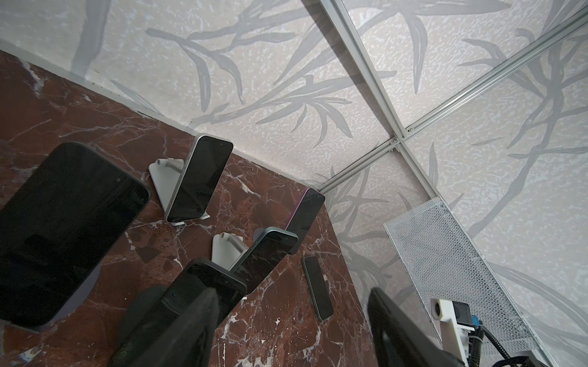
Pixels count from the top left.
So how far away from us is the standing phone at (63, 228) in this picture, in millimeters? 167 mm.
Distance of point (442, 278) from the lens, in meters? 0.592 m.
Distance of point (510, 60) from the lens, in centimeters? 62.8 cm.
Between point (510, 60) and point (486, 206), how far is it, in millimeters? 425 mm.
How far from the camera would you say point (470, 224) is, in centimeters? 62.3 cm.
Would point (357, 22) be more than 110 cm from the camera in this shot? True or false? False.
